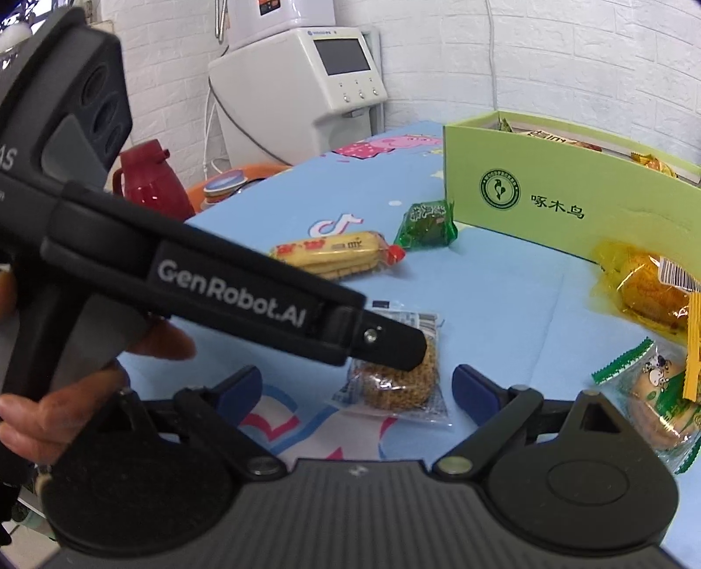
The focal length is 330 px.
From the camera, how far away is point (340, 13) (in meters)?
0.650

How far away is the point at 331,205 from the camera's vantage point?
0.347 metres

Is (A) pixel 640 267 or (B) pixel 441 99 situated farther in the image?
(B) pixel 441 99

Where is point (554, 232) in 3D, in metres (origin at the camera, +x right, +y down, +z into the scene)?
(0.158, -0.048, 0.231)

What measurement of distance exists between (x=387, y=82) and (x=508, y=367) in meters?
0.814

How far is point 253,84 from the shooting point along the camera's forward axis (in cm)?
66.9

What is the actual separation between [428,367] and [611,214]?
0.620ft

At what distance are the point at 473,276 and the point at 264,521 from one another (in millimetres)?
211

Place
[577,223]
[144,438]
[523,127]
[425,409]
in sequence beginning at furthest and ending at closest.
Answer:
[523,127] → [577,223] → [425,409] → [144,438]

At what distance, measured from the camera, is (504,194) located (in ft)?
0.803

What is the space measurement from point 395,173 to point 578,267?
274mm

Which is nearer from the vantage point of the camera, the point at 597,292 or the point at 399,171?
the point at 597,292

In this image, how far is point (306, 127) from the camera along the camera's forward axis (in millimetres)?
670

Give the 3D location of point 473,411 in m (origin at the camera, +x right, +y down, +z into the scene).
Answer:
(0.043, 0.047, 0.116)

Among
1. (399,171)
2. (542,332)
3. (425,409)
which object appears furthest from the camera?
(399,171)

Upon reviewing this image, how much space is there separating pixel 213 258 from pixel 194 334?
17.2 cm

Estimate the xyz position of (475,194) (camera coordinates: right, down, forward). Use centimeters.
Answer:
(9.7, -8.3, 26.1)

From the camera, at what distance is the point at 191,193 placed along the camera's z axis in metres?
0.726

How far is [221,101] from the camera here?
77.5 cm

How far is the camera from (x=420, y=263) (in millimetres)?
242

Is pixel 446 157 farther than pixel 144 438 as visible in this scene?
Yes

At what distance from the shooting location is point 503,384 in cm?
15.1
